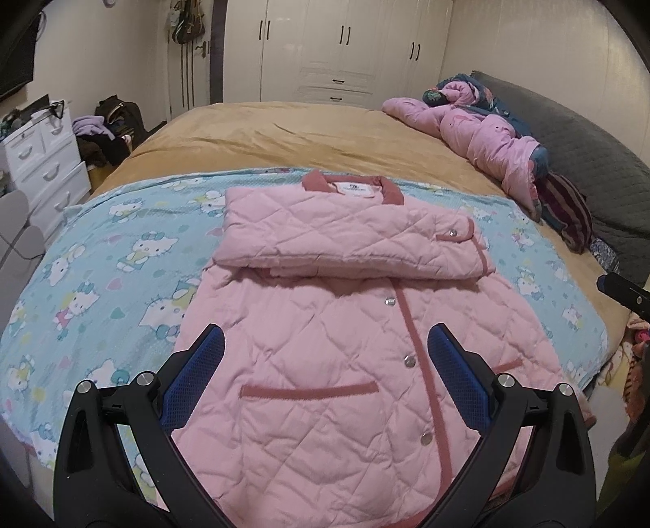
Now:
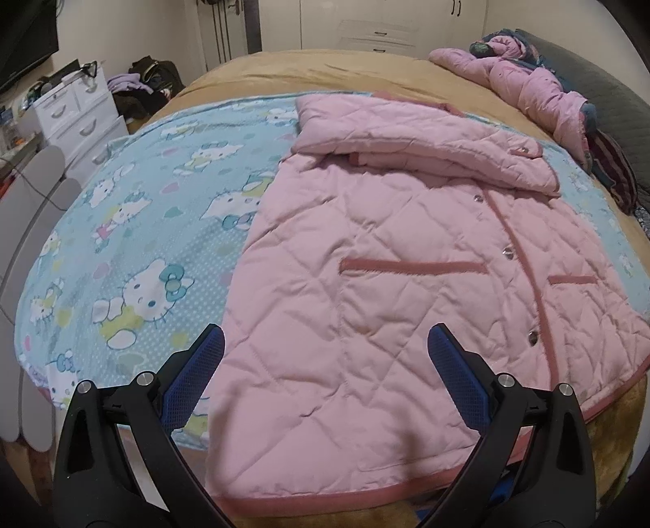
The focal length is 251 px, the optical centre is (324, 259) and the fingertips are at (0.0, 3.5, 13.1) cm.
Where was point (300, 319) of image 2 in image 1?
[210, 434]
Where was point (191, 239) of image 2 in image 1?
[132, 346]
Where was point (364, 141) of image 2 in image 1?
[273, 257]
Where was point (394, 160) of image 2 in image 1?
[304, 271]
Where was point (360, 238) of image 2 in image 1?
[259, 365]
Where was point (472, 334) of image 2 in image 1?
[351, 447]
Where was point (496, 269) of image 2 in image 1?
[387, 385]
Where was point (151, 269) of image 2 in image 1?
[104, 369]
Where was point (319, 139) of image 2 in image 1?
[234, 254]
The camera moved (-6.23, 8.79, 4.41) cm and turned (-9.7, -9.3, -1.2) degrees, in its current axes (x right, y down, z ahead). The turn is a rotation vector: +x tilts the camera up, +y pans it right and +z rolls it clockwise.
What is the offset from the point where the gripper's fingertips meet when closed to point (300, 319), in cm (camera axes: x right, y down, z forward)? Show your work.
In image 1: (210, 434)
Lens distortion: too large to triangulate
Depth by eye ≈ 17.2 cm
Right of the camera ≈ -1.7 cm
Down from the camera ≈ 4.3 cm
Offset = (right, down, depth) - fingertips = (-1.7, 4.3, 17.2) - (0.0, 3.5, 13.1) = (-1.7, 0.8, 4.1) cm
Would closing now pinch that exact spot? no
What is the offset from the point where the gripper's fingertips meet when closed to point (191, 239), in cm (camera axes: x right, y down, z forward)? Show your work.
In image 1: (132, 346)
Lens distortion: too large to triangulate
Depth by eye ≈ 25.7 cm
Right of the camera ≈ -15.3 cm
Down from the camera ≈ -2.2 cm
Offset = (right, down, depth) - fingertips = (-15.3, -2.2, 25.7) - (0.0, 3.5, 13.1) = (-15.3, -5.7, 12.6) cm
Would closing now pinch that exact spot? no
